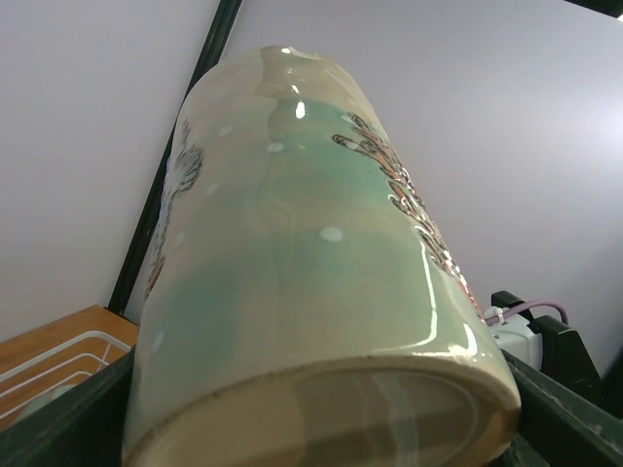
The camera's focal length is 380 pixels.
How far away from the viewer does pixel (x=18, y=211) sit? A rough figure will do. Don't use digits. fifty-seven centimetres
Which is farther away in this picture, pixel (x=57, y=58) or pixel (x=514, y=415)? pixel (x=57, y=58)
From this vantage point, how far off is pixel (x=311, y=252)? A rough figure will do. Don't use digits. seven centimetres
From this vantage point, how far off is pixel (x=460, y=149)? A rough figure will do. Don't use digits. seventy-one centimetres
